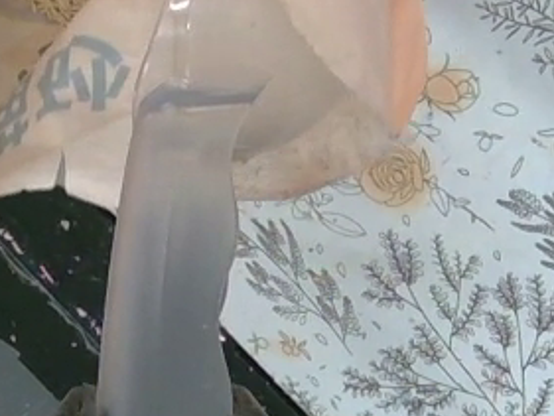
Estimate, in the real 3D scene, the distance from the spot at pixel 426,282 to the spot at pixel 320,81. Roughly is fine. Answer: approx 0.20 meters
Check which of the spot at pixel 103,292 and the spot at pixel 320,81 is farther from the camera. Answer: My answer is the spot at pixel 103,292.
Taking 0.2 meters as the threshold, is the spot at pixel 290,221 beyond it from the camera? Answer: Yes
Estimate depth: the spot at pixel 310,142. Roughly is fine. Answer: About 0.16 meters from the camera.
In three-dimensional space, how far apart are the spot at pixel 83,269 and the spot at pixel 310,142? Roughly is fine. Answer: My estimate is 0.27 meters.
